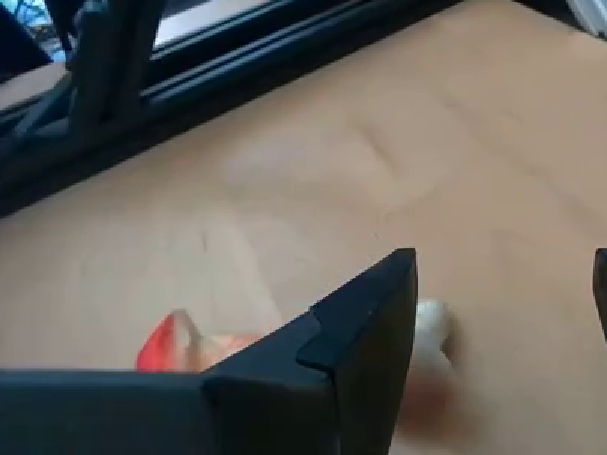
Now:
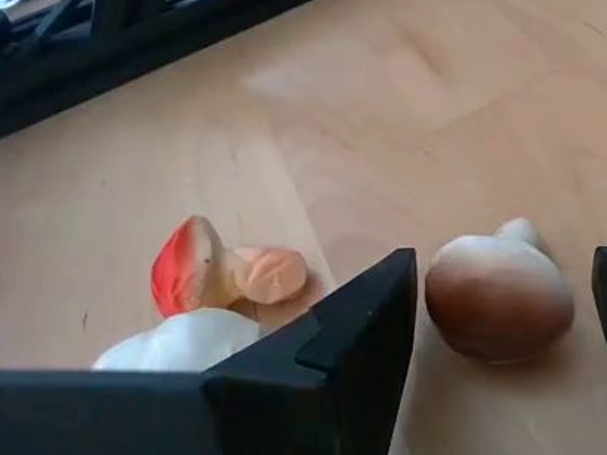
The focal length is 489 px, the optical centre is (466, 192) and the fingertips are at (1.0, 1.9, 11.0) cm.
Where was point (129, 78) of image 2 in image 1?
[98, 170]
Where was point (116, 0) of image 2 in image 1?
[94, 97]
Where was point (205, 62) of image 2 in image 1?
[172, 152]
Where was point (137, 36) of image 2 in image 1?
[111, 131]
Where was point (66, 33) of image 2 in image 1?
[45, 130]
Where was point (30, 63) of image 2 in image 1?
[8, 162]
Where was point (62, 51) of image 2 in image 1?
[39, 148]
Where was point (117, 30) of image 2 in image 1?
[93, 126]
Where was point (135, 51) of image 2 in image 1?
[107, 145]
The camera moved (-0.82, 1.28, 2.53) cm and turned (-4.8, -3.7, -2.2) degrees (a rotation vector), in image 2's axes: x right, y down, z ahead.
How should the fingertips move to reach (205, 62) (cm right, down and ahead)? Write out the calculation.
In image 1: (172, 152)
Lens distortion: small
Without the rotation = (172, 152) rotated by (4.8, 3.7, 2.2) degrees = (213, 102)
Disparity in y = 102 − 62 = 40 px
Pixels from centre = 102 − 192 = -90 px
Depth = (focal length × move down − pixels from centre × move ahead) / disparity = (489 × 1.28 − (-90) × 2.53) / 40 = (625.92 − (-227.7)) / 40 = 853.62 / 40 = 21.3 cm
Right of the camera ≈ -11.5 cm
Down from the camera ≈ -5.8 cm
Offset = (right, down, depth) − fingertips = (-11.5, -5.8, 21.3) − (1.0, 1.9, 11.0) = (-12.5, -7.7, 10.3) cm
Would the fingertips close on that exact spot? no
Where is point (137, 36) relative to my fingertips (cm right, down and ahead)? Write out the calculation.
In image 1: (111, 131)
Lens distortion: small
Without the rotation = (111, 131) rotated by (4.8, 3.7, 2.2) degrees = (156, 80)
Disparity in y = 80 − 36 = 44 px
Pixels from centre = 80 − 192 = -112 px
Depth = (focal length × move down − pixels from centre × move ahead) / disparity = (489 × 1.28 − (-112) × 2.53) / 44 = (625.92 − (-283.36)) / 44 = 909.28 / 44 = 20.7 cm
Right of the camera ≈ -14.1 cm
Down from the camera ≈ -6.7 cm
Offset = (right, down, depth) − fingertips = (-14.1, -6.7, 20.7) − (1.0, 1.9, 11.0) = (-15.1, -8.6, 9.7) cm
Would the fingertips close on that exact spot? no
